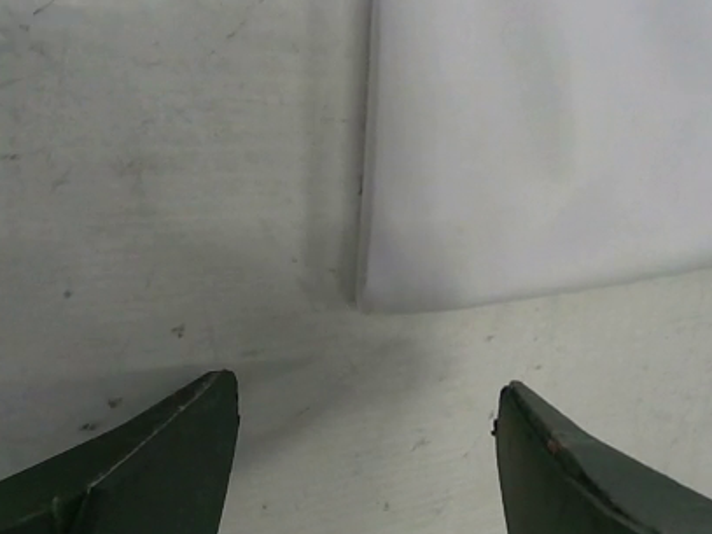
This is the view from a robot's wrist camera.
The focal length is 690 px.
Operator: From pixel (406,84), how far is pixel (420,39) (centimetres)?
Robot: 1
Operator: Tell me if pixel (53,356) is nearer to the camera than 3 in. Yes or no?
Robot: no
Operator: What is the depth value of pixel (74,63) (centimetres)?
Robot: 12
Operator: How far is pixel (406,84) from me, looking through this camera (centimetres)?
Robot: 15
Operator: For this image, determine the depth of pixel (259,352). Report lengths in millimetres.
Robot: 152
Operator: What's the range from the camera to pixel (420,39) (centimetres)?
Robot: 15
